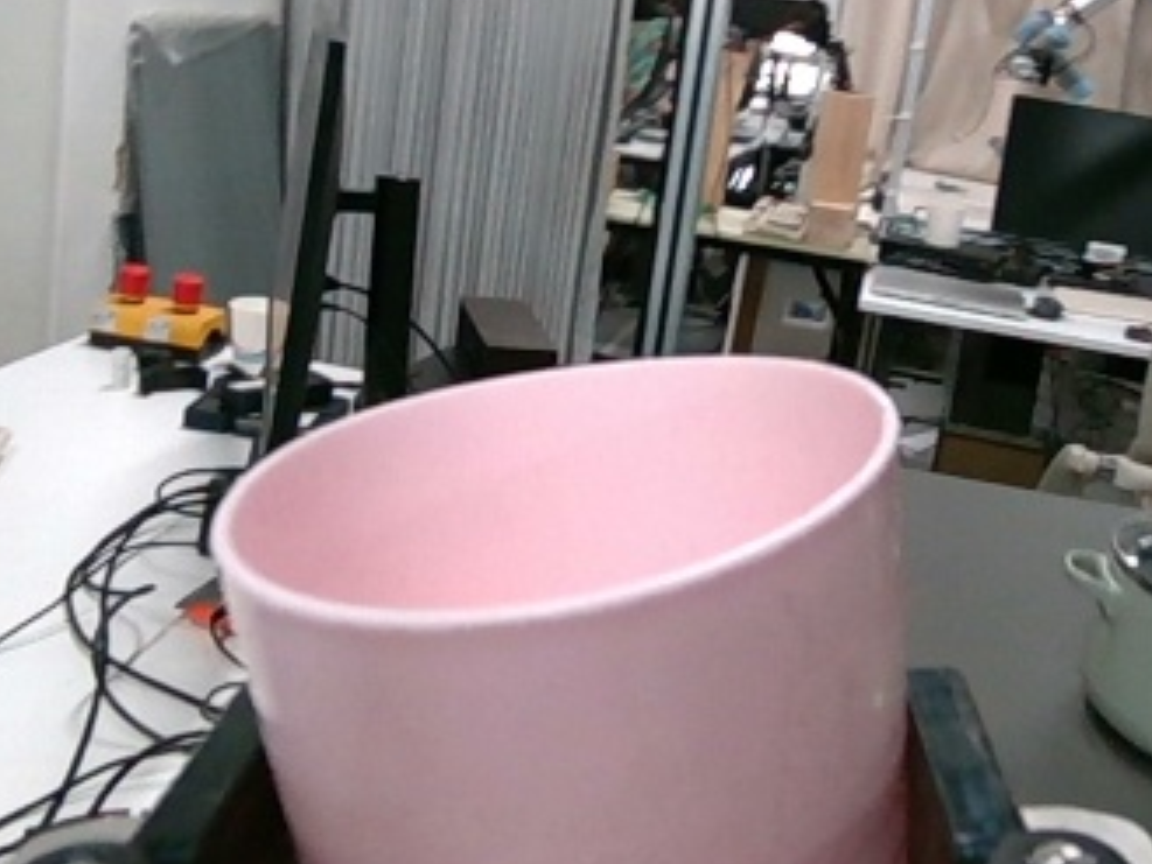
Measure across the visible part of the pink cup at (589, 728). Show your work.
Real size: about 6.2 cm
Edges: (263, 733), (903, 725)
Size in pixels = sqrt((903 - 263)^2 + (733 - 725)^2) = 640 px
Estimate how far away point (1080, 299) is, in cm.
291.6
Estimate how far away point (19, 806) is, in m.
0.80
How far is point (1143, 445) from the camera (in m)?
2.40
